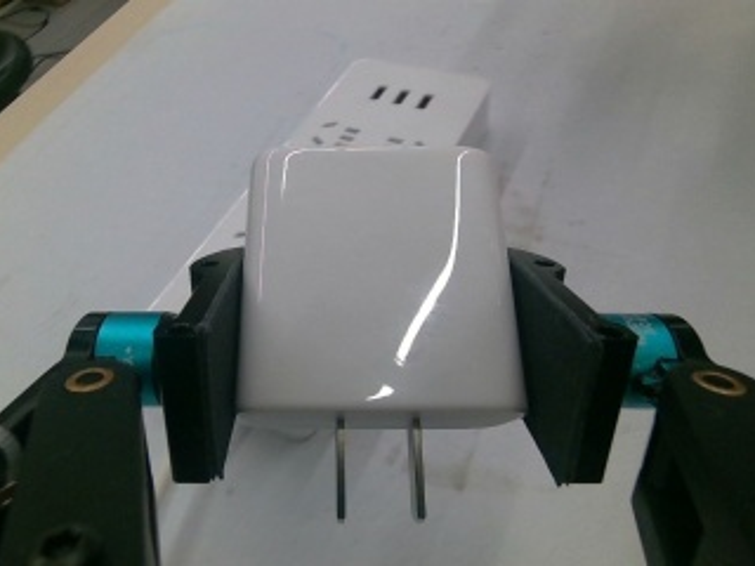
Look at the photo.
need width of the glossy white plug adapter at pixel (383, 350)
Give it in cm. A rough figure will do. About 5 cm.
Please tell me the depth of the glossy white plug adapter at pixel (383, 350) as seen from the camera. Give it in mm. Roughly 95 mm from the viewpoint.
